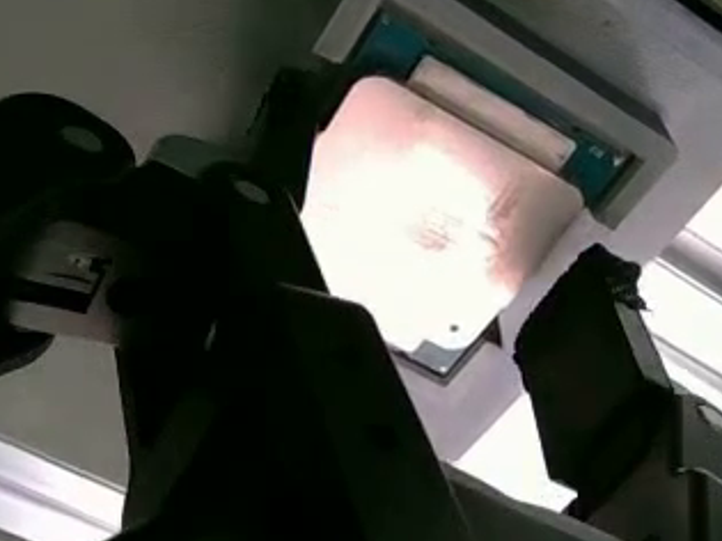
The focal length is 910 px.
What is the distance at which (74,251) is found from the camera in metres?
0.100

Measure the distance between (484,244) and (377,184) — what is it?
0.021 m

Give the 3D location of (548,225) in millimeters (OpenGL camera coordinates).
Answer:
(31, 7, -148)

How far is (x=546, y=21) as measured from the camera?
0.143 metres

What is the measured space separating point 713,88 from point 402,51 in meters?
0.053

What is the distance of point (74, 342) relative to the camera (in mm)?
186

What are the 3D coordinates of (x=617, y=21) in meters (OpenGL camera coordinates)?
(0.040, 0.039, -0.142)

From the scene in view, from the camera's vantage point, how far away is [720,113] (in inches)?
5.93

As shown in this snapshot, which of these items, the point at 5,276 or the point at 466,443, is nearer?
the point at 5,276

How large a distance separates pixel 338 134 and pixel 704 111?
0.203 ft

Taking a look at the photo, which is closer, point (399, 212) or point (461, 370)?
point (399, 212)

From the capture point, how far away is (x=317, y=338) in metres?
0.087

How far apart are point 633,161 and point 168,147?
0.240 ft

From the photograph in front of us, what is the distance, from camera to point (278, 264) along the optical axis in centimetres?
10.0

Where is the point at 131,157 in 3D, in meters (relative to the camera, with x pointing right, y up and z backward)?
(-0.027, 0.013, -0.108)

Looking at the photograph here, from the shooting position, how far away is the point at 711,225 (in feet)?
0.563

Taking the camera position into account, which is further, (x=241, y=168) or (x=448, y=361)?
(x=448, y=361)

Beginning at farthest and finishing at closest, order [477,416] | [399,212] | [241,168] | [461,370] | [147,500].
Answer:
[477,416] → [461,370] → [399,212] → [241,168] → [147,500]

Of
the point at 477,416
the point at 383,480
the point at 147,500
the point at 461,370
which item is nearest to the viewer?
the point at 383,480

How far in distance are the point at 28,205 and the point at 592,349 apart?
3.19 inches

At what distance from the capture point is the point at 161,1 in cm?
14.5

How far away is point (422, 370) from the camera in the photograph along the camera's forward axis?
169mm
